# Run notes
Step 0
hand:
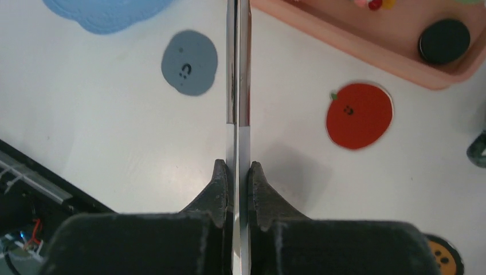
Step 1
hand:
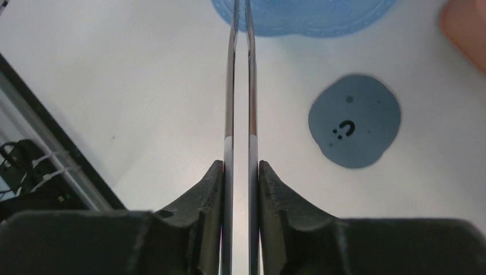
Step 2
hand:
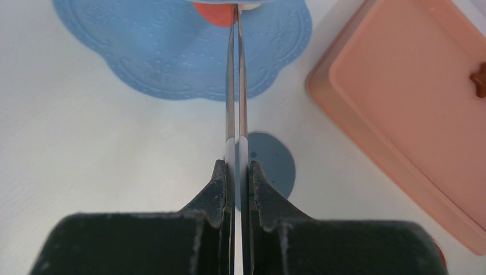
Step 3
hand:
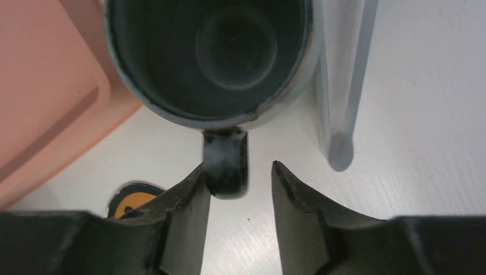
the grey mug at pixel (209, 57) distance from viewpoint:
126 millimetres.
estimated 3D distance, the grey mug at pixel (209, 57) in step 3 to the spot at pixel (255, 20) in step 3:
30 millimetres.
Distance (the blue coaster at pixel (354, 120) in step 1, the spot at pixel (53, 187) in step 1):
363 millimetres.
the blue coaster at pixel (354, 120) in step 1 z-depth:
239 millimetres.
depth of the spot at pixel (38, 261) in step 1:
30 millimetres.
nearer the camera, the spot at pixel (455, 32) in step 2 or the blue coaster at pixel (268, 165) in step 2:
The blue coaster at pixel (268, 165) in step 2.
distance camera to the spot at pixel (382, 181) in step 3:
182 millimetres.
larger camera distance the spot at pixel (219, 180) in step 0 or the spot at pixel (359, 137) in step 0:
The spot at pixel (359, 137) in step 0.
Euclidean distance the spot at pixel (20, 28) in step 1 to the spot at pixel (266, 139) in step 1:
352 millimetres.
